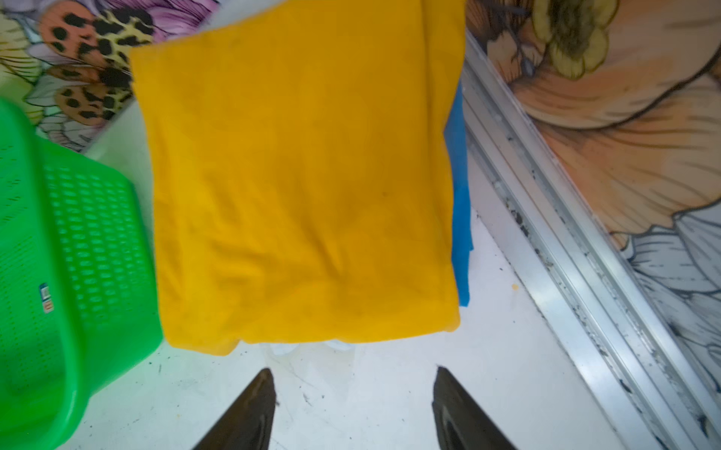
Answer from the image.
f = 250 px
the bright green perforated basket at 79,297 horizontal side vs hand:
left
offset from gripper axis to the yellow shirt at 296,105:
33 mm left, then 86 mm up
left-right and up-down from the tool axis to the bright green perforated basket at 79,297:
202 mm left, then 33 mm down
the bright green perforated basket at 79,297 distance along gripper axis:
89 mm
